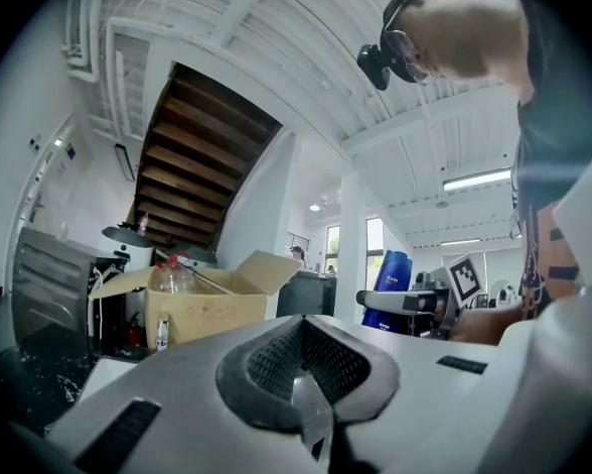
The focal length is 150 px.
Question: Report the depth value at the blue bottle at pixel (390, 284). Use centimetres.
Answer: 20.2

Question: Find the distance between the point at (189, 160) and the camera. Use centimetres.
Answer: 148.8

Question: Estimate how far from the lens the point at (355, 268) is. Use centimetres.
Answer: 147.0

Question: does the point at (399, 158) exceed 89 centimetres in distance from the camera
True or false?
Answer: true

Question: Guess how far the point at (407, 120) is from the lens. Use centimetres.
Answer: 106.1

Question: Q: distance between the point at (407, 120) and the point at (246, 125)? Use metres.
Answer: 1.648

